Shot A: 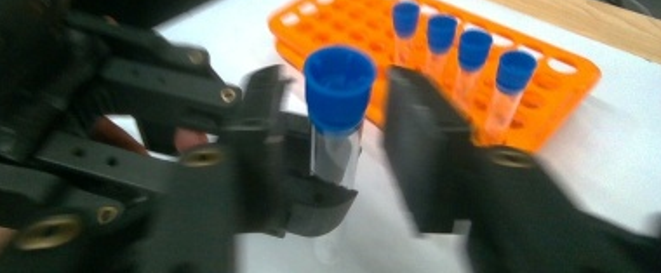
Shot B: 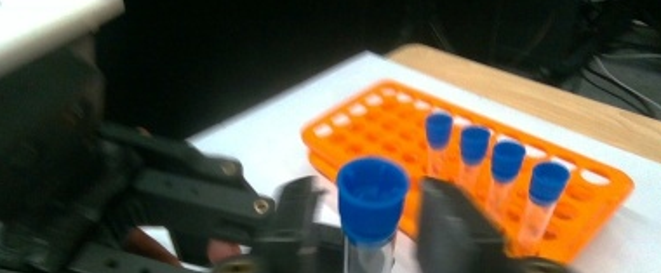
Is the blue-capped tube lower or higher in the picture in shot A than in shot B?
Higher.
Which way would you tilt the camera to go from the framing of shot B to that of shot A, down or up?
Down.
